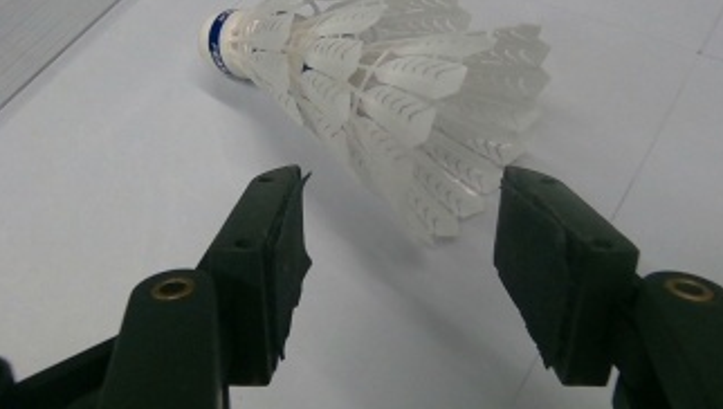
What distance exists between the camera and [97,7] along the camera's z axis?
0.785 feet

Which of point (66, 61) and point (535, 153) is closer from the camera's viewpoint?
point (535, 153)

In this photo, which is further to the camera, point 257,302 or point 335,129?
point 335,129

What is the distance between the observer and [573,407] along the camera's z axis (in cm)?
12.8

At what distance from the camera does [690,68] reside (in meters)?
0.17

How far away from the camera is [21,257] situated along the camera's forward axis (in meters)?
0.18

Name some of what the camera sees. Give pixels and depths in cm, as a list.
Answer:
- shuttlecock (382, 70): 12.7 cm

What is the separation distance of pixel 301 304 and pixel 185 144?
0.274 feet

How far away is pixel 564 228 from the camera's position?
7.8 centimetres

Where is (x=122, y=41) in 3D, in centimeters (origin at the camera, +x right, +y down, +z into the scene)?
(-11.2, -7.6, 22.6)

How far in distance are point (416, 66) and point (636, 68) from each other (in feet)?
0.32

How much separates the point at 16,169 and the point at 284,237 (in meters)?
0.18

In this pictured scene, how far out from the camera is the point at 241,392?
145 millimetres

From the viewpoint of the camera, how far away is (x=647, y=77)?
16.8 centimetres

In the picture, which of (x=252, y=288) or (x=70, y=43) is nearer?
(x=252, y=288)

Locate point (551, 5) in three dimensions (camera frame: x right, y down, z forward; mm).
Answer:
(75, -79, 190)

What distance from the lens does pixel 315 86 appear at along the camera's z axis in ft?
0.45

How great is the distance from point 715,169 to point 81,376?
172 mm
